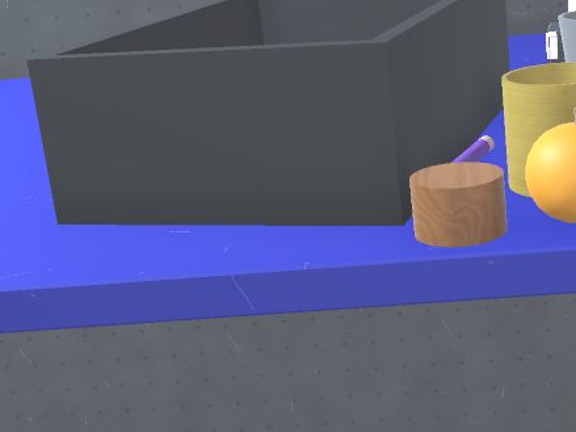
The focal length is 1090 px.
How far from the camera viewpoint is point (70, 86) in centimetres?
76.4

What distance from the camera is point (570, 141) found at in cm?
63.9

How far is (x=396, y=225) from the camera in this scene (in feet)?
2.314

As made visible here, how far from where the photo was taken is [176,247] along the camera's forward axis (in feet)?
2.363

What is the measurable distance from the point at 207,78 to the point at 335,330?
88.2 centimetres

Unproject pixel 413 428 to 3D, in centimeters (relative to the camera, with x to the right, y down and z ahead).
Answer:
(18.4, 31.0, 159.1)

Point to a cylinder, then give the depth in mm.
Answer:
(458, 204), 644 mm

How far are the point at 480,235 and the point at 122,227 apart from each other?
0.864 feet

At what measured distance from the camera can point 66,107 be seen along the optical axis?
2.529 ft

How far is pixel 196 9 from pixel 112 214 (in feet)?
0.855

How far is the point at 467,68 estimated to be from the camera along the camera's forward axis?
86.8 cm

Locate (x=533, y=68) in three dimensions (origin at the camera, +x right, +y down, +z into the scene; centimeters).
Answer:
(17.5, -10.5, 76.5)

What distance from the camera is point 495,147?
2.838 feet

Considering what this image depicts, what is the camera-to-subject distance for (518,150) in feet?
2.384
